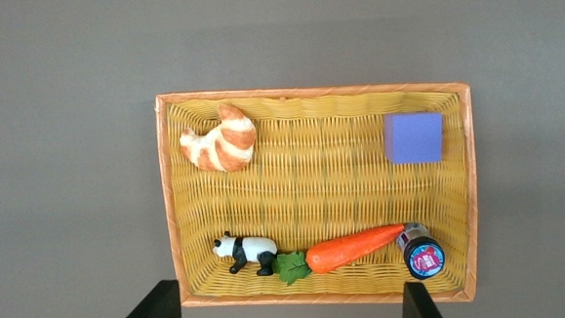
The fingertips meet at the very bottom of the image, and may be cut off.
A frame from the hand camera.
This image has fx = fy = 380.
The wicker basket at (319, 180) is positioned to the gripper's right.
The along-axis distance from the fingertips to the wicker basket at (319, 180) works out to 14.9 in.
